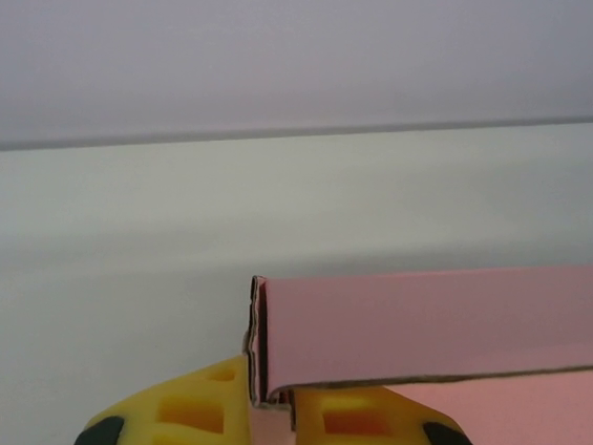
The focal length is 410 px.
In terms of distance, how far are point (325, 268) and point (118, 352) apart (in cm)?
17.5

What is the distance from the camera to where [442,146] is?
1.688 feet

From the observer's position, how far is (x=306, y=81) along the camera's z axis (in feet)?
1.62

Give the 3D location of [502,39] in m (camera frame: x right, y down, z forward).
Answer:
(0.253, -0.226, 0.513)

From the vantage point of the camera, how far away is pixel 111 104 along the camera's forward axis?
457 mm

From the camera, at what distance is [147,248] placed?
1.153ft

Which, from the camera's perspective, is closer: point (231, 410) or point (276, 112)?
point (231, 410)

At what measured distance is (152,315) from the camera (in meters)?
0.30

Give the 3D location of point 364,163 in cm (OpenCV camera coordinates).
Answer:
(7.7, -6.8, 47.3)

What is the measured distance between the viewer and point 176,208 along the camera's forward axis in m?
0.39

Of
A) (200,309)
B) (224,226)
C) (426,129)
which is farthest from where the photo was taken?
(426,129)

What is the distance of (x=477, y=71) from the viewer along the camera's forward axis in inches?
21.20

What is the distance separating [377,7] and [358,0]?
24 mm

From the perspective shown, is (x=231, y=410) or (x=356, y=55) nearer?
(x=231, y=410)

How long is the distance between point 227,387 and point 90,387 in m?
0.24

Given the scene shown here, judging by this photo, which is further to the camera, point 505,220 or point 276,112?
point 276,112

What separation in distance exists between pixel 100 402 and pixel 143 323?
2.37 inches

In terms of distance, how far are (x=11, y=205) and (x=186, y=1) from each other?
259 millimetres

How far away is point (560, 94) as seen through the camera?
594 millimetres

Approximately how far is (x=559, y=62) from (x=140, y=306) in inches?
23.55

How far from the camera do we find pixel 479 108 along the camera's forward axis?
0.58 meters

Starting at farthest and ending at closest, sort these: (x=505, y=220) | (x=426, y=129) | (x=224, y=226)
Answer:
(x=426, y=129) > (x=505, y=220) > (x=224, y=226)

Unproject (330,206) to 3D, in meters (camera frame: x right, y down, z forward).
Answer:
(0.033, -0.016, 0.415)
